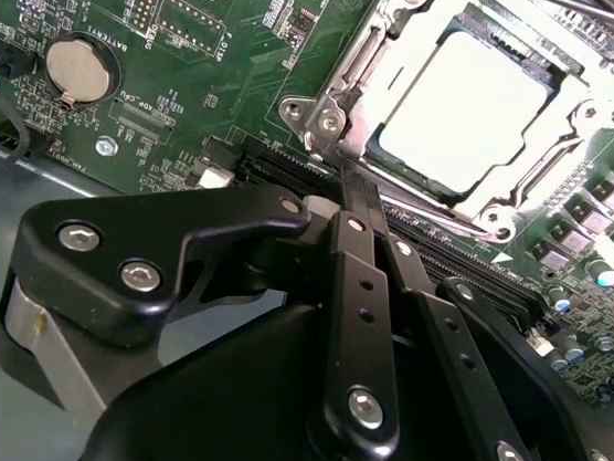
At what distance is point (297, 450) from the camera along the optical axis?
61 millimetres

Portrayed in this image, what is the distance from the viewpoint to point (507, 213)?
158 mm

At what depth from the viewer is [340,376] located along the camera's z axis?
66mm

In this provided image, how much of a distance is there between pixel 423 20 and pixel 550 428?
0.108 m

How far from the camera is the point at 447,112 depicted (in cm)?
13.7

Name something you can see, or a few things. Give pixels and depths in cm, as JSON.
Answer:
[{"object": "green motherboard", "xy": [189, 72], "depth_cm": 14.4}, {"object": "cpu", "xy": [464, 112], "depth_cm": 13.7}]

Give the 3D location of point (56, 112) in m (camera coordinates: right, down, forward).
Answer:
(-0.088, -0.042, 0.155)

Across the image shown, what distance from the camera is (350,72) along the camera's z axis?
0.441ft

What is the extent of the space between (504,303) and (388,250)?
0.094 meters

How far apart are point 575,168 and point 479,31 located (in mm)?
64

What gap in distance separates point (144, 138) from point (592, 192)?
0.541ft

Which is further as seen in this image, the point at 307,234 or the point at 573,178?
the point at 573,178

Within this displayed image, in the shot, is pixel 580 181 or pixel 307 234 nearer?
pixel 307 234

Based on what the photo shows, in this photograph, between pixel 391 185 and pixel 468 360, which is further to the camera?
pixel 391 185

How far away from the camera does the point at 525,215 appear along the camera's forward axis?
165 mm

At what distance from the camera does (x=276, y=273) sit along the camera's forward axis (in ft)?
0.359

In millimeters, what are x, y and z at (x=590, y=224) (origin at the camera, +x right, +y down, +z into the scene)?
(105, -2, 158)

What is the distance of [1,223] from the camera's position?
14.3 cm
